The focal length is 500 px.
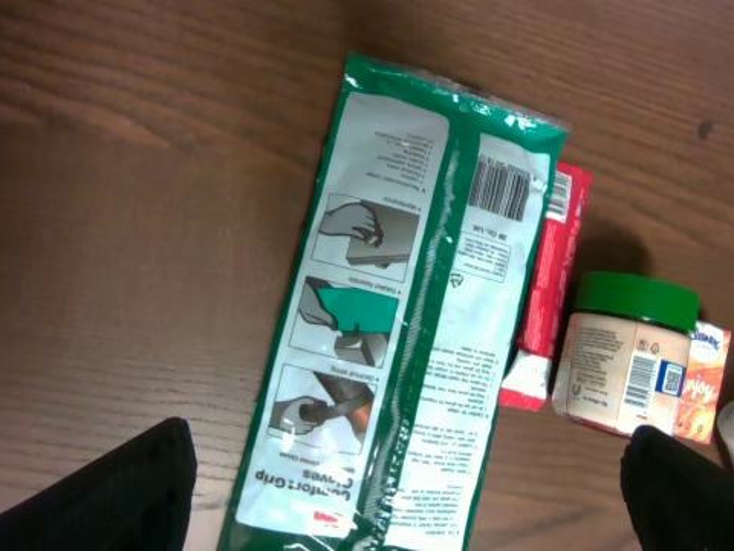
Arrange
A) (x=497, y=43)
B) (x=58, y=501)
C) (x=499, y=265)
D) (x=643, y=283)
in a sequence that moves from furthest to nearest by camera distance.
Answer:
(x=497, y=43) > (x=499, y=265) > (x=643, y=283) > (x=58, y=501)

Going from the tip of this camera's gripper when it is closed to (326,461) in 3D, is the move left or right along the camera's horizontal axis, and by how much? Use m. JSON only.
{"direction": "left", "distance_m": 0.029}

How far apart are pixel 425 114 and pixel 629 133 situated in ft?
0.481

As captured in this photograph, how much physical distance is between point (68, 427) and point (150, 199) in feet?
0.398

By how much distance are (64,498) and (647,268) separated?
0.338 m

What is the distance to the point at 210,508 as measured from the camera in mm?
269

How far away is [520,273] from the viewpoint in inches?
11.34

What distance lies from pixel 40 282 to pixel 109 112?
0.092m

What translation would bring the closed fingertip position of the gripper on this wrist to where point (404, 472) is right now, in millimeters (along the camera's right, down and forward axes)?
(12, 73, 173)

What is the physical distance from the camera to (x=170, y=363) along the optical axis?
0.269 metres

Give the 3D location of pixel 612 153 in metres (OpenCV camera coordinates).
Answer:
(0.163, -0.081, 0.314)

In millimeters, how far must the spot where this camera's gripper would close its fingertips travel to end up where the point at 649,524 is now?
44

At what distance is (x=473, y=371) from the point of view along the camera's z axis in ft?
0.914

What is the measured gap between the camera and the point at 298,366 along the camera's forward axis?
26.4 cm

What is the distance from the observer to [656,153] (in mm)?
320

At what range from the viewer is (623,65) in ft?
1.044

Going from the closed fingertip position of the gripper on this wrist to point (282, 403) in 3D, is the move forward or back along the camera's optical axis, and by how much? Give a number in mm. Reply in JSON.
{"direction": "forward", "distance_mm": 169}

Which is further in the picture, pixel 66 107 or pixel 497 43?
pixel 497 43

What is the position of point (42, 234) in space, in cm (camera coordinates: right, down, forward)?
(-16.1, -2.0, 26.2)

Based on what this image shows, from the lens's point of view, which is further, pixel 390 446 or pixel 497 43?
pixel 497 43

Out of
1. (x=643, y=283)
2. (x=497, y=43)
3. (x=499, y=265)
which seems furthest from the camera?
(x=497, y=43)

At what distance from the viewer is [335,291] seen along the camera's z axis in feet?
0.874

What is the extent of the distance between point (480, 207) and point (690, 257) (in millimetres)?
164

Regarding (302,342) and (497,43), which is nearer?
(302,342)

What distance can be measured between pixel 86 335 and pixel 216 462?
0.304ft

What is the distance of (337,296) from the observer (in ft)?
0.874

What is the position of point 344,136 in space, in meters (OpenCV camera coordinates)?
(-0.011, -0.076, 0.275)
